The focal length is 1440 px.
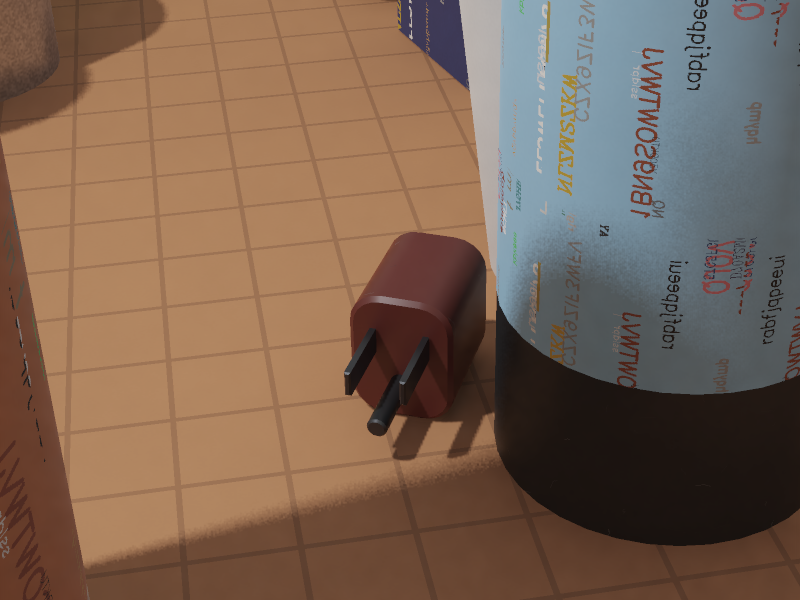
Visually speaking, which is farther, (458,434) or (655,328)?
(458,434)

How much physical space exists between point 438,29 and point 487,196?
0.140 metres

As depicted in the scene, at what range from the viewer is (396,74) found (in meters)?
0.503

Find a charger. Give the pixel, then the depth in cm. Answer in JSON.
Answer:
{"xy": [417, 328], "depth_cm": 32.6}

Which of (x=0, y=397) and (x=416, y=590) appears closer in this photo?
(x=0, y=397)

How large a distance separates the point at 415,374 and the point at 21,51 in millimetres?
239

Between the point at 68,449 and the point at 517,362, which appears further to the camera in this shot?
the point at 68,449

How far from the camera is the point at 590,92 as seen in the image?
255 millimetres

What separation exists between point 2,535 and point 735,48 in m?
0.140

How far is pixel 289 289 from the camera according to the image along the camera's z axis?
0.389 m

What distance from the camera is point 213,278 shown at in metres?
0.395

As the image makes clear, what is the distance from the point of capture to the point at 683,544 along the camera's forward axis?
30.3 cm

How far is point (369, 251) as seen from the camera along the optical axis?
15.94 inches

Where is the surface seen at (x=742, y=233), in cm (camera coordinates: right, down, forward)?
(6.2, -1.2, 26.1)

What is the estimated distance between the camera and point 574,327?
28.3 cm

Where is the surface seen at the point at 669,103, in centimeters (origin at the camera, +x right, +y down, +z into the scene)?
(4.6, -3.4, 24.9)

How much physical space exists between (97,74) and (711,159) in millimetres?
307

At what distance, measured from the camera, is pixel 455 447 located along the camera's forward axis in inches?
13.07
